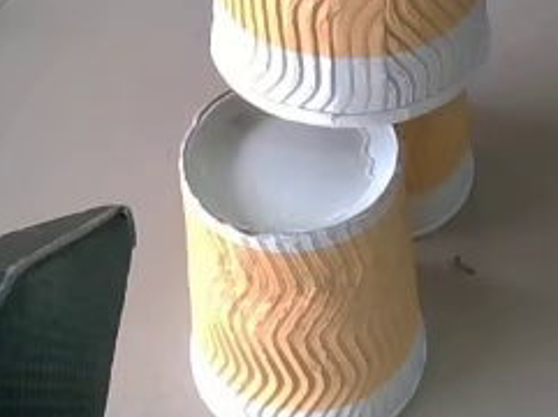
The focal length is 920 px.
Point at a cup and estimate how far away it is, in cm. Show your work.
Pixel: (304, 293)
Endpoints: (191, 277), (413, 264)
Span in pixels = sqrt((413 - 191)^2 + (277 - 264)^2) = 222 px
True span ≈ 5.4 cm
Depth = focal length * true span / span in pixels = 920 * 5.4 / 222 = 22.4 cm
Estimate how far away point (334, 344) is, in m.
0.22
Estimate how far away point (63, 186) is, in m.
0.30
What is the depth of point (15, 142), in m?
0.32
